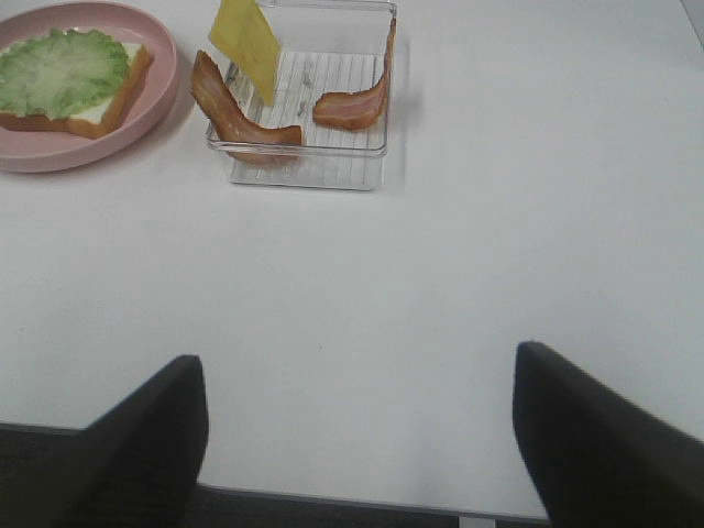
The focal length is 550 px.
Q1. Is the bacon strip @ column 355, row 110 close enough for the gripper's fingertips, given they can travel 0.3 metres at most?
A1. no

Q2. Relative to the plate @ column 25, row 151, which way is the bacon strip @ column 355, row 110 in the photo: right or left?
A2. right

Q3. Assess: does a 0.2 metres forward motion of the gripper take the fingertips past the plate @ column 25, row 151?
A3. no

